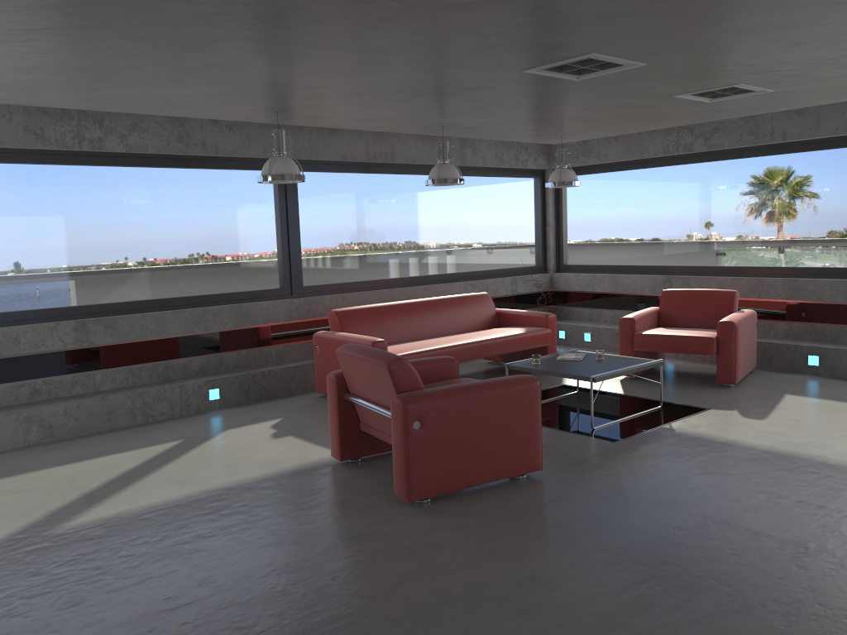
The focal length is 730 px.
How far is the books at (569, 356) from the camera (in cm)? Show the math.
Edges: (557, 356), (585, 356)
Actual size: about 25.9 cm
Size in pixels = 585 - 557 = 28 px
Depth = focal length * actual size / size in pixels = 730 * 25.9 / 28 = 675.2 cm
